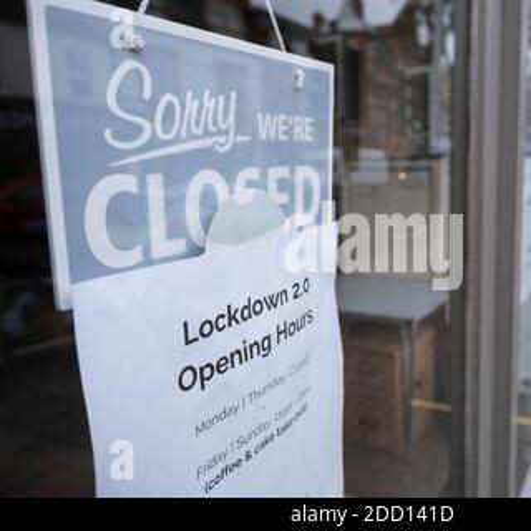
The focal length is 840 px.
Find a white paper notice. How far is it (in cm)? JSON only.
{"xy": [213, 375], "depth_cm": 63.4}
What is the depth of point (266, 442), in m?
0.688
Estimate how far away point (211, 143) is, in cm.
62.3
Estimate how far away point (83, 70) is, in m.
0.557
